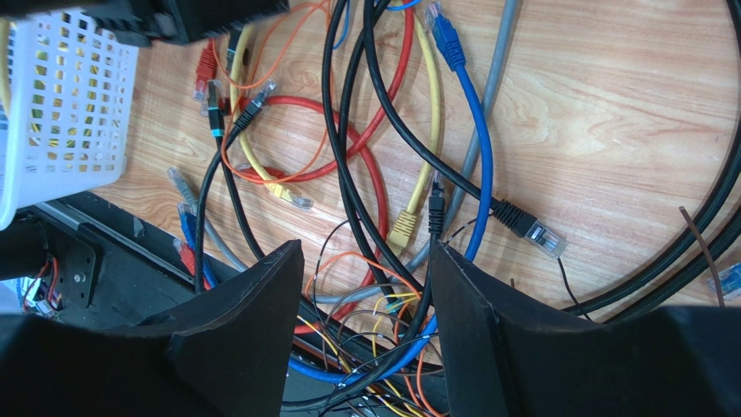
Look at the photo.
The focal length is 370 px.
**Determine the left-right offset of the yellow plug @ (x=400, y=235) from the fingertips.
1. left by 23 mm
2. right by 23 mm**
2.

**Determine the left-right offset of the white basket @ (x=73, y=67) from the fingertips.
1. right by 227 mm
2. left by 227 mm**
2.

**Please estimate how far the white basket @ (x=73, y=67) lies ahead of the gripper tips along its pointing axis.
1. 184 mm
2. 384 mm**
1.

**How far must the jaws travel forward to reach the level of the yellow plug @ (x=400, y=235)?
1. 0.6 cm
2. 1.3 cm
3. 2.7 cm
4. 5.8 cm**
4.

